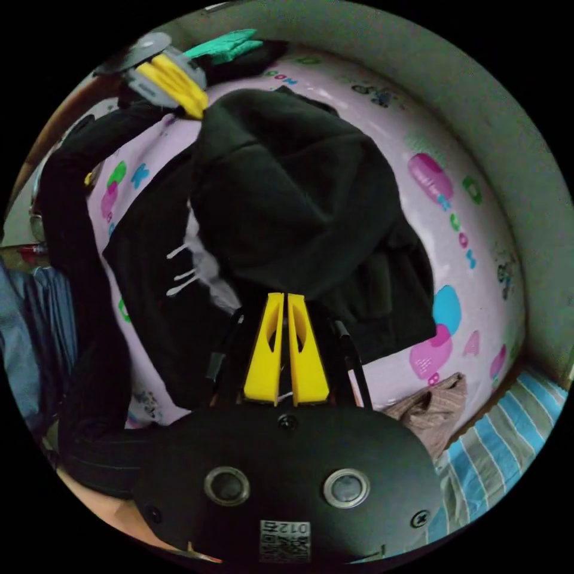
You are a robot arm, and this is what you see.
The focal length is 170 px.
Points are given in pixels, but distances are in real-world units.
Prompt: how far point 152,284 from point 156,205
Response: 0.189 m.

Prompt: please estimate depth for point 139,275
Response: 0.319 m.

Prompt: Hey, which is nearer the camera, point 197,263 or point 406,241?
Response: Point 406,241.

Prompt: Distance of point 152,284 from the lens?
Response: 0.319 m.

Prompt: What depth would a depth sensor at the camera report for point 156,205?
Response: 0.297 m.

Prompt: Point 177,322 — depth?
Response: 0.322 m.

Prompt: How far does point 183,179 lie from the point of view of this shot?
Response: 0.283 m.

